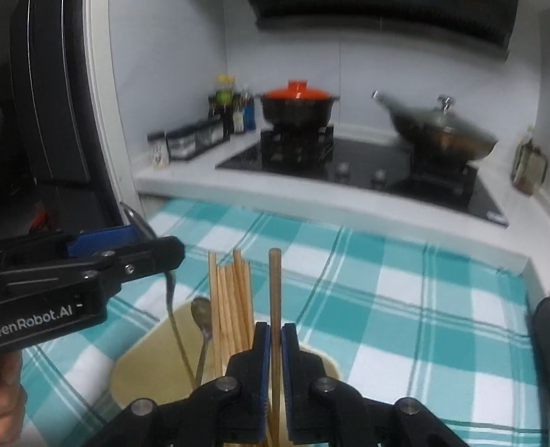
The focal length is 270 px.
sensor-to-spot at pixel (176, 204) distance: 67.4 cm
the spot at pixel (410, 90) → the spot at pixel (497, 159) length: 42.6 cm
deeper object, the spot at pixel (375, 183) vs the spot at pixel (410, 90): The spot at pixel (410, 90)
